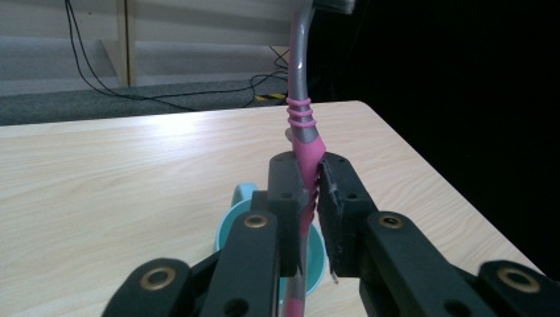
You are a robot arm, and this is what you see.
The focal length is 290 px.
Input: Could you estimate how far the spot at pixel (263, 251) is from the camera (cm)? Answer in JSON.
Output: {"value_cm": 6.1}
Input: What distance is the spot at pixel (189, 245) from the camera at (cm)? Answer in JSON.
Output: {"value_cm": 29.9}
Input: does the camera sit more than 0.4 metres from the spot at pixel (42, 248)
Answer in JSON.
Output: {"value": false}
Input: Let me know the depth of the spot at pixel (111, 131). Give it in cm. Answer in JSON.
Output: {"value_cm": 37.1}
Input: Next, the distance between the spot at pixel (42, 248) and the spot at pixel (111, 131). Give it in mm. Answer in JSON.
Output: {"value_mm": 165}
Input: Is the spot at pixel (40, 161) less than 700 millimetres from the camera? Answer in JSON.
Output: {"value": true}
